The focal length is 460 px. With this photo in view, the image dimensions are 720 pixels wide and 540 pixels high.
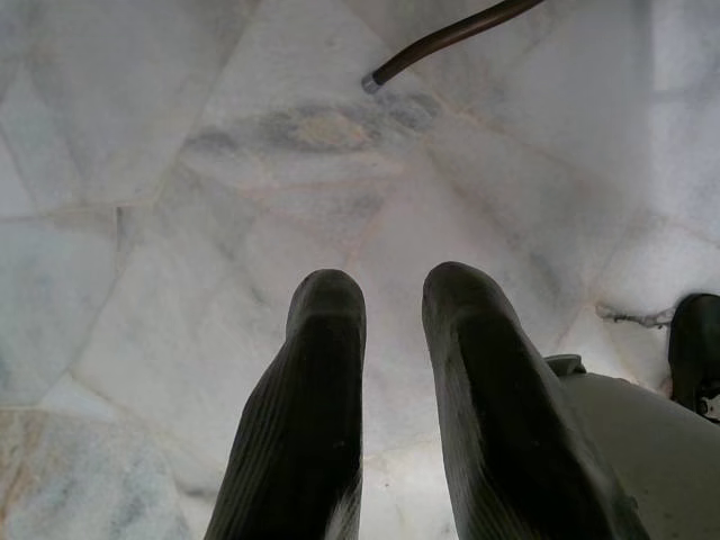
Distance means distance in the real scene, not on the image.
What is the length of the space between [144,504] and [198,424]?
0.16 meters

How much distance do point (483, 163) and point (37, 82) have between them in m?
0.80

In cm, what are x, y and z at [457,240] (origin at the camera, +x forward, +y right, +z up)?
(64.7, 13.7, 4.0)

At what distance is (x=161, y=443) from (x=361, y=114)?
0.60 meters

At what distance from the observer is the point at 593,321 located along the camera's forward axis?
2.022 ft

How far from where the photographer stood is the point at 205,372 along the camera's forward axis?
27.85 inches

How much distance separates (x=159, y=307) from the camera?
28.45 inches

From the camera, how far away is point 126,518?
726 mm

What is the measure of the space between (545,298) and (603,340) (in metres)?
0.10

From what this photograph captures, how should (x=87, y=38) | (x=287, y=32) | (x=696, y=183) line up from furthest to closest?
1. (x=87, y=38)
2. (x=287, y=32)
3. (x=696, y=183)

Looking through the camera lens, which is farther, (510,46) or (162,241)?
(162,241)

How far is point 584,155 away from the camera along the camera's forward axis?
2.044 ft

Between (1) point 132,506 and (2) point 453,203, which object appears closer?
(2) point 453,203

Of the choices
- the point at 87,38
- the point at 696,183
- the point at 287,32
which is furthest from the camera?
the point at 87,38

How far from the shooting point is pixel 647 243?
1.995 ft

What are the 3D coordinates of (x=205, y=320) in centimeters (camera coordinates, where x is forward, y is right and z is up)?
(70.9, -24.2, -8.1)

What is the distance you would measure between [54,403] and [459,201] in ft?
2.39

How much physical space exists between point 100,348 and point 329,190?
45.3 centimetres

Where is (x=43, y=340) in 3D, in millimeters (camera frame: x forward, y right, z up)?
(758, -531, -120)

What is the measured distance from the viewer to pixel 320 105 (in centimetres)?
68.3

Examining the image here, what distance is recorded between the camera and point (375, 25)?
26.43 inches

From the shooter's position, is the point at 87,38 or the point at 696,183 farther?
the point at 87,38

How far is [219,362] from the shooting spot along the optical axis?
70.3 centimetres
